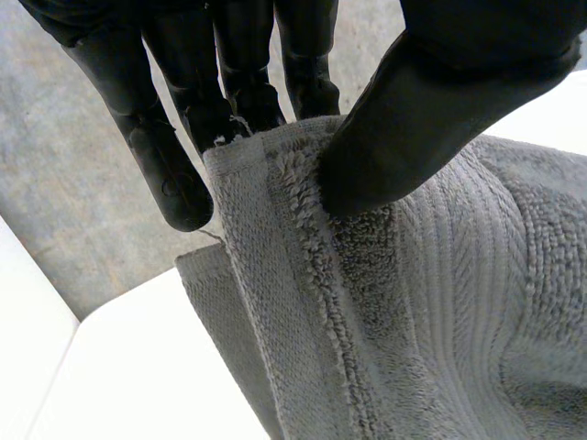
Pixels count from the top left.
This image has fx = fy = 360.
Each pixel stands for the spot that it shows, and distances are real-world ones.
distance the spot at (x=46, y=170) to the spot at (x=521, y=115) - 0.89 metres
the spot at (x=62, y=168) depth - 0.61 metres
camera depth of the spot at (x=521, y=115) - 0.72 metres
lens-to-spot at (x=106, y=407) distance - 0.39 metres
